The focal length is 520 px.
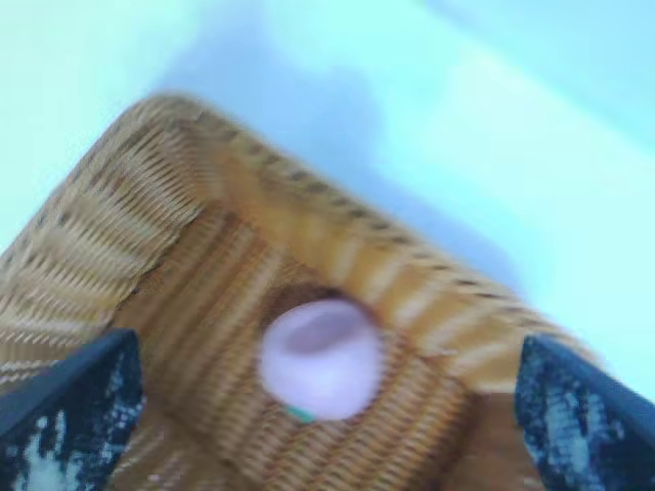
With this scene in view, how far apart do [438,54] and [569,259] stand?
0.16m

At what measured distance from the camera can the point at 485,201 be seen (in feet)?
1.13

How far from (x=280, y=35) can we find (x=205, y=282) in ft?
0.58

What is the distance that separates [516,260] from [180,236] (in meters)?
0.21

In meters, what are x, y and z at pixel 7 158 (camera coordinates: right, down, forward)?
(-0.213, -0.050, 0.349)

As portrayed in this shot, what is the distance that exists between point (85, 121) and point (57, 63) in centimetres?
4.8

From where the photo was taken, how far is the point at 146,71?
1.180 ft

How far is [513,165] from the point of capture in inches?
13.80

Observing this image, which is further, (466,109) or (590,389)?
(466,109)

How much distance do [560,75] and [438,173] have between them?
0.344 ft

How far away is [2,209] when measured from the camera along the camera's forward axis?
0.34 metres

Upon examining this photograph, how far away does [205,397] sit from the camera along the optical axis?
1.026 feet

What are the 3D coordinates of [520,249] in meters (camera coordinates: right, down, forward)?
(0.123, 0.010, 0.341)

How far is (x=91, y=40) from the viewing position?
0.36m

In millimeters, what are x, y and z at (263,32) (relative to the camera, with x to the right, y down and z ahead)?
(-47, -140, 366)

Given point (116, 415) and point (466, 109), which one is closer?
point (116, 415)

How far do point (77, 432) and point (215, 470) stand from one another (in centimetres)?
23.6

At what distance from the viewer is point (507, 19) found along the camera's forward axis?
35.9 cm

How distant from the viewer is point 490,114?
0.36 meters

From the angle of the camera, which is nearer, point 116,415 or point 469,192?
point 116,415

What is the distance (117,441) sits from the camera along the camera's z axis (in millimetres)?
109
